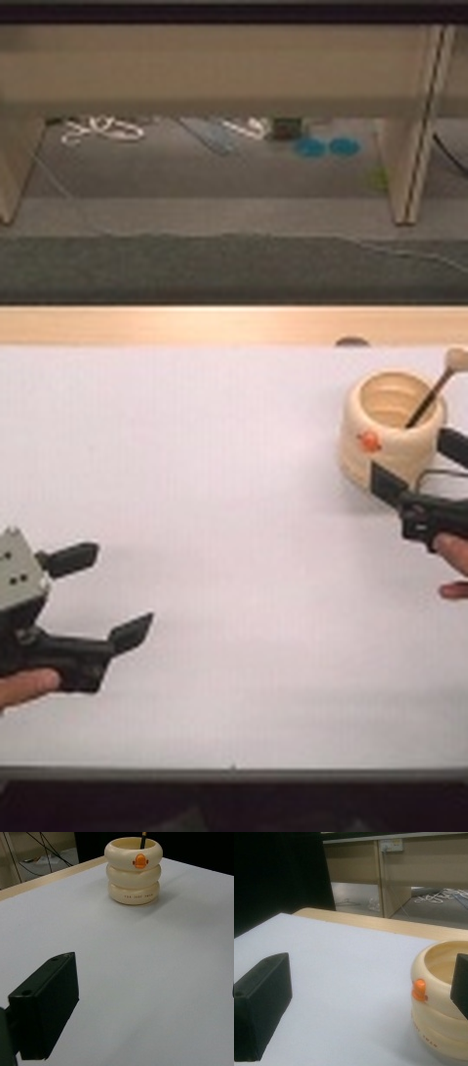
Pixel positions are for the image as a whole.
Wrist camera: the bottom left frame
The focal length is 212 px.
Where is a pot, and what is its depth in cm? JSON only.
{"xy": [134, 871], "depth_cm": 35.6}
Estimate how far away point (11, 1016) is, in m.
0.07
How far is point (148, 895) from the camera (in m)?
0.39
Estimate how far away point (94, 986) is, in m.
0.26
